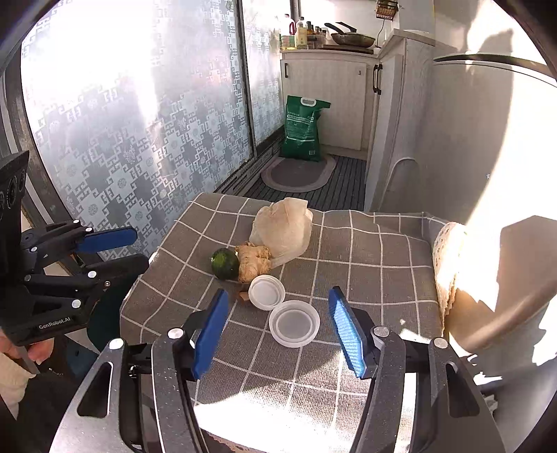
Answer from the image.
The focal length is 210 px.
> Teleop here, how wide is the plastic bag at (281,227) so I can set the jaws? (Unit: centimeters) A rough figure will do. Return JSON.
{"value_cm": 6}
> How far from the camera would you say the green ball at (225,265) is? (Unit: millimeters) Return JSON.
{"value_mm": 189}
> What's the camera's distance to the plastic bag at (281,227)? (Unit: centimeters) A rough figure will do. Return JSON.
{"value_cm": 21}
